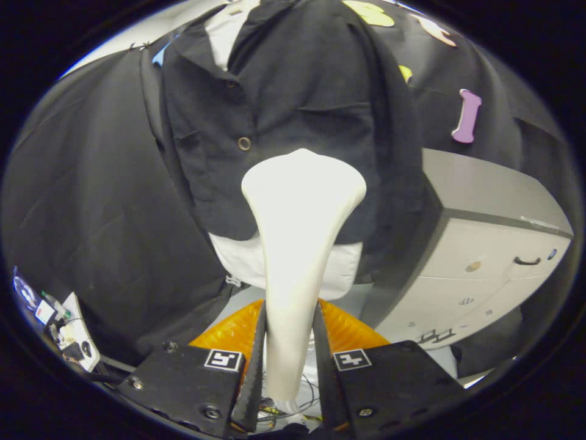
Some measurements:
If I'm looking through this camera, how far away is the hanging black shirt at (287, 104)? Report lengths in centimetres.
20.8 cm

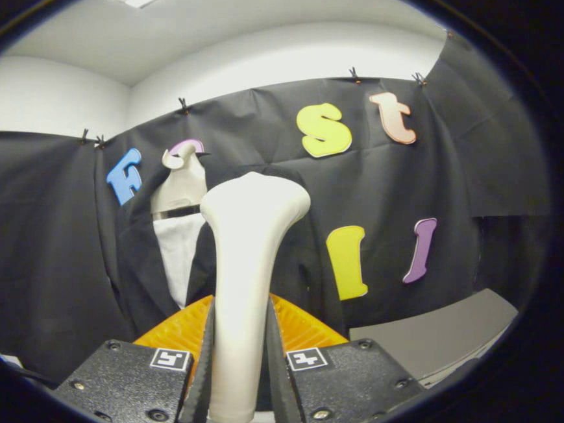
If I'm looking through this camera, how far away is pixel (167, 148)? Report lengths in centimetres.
80.5 cm

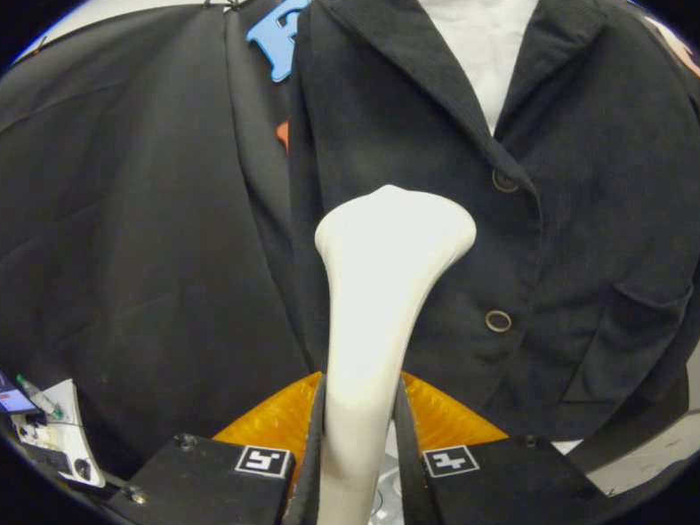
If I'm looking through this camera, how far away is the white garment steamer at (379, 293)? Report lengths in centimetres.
13.5 cm

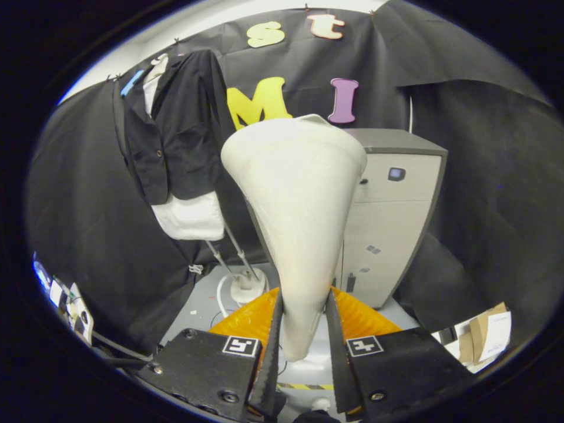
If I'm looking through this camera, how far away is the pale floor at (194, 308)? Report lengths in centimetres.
101.6 cm

